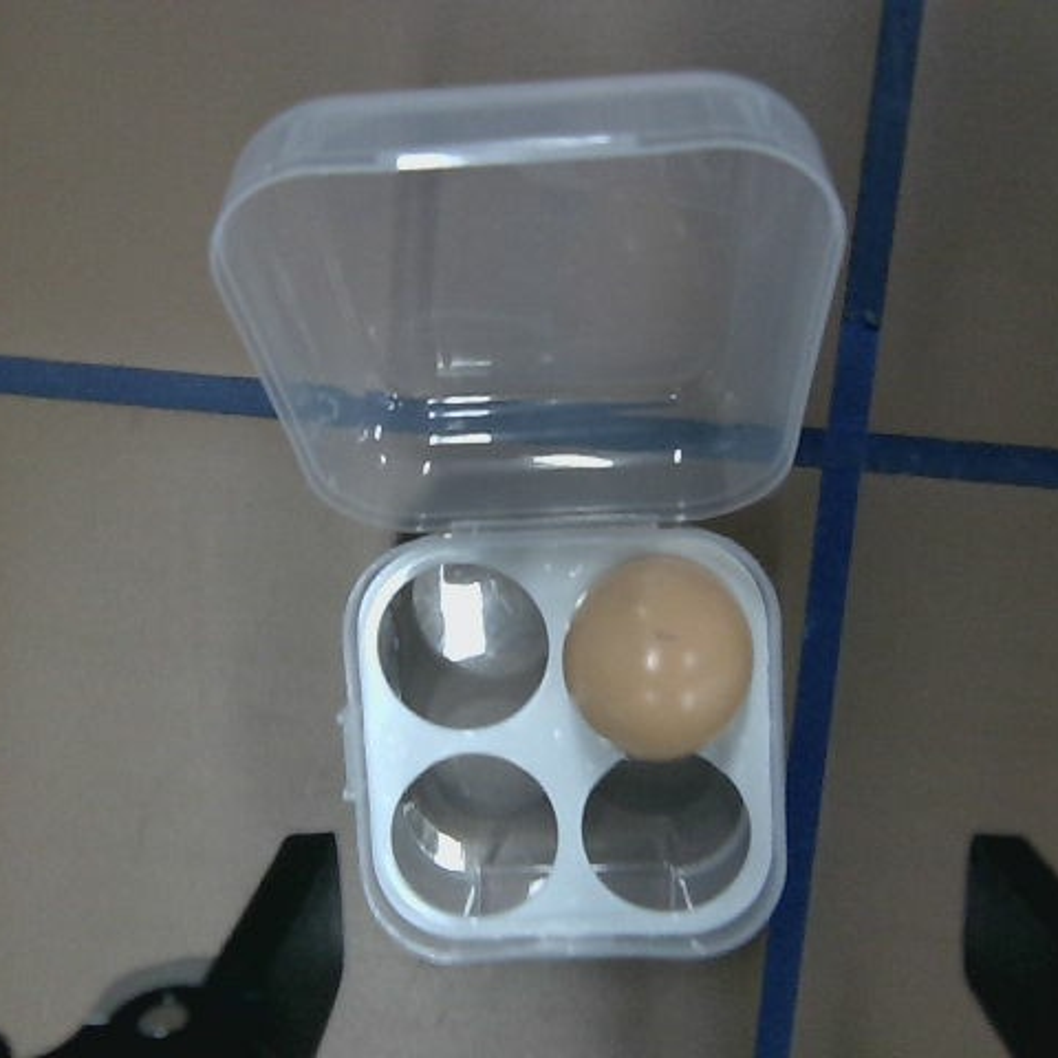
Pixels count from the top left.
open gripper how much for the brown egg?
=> 40 millimeters
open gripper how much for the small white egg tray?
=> 104 millimeters
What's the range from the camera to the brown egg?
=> 213 millimeters
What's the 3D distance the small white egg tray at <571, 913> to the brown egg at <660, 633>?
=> 82 millimeters
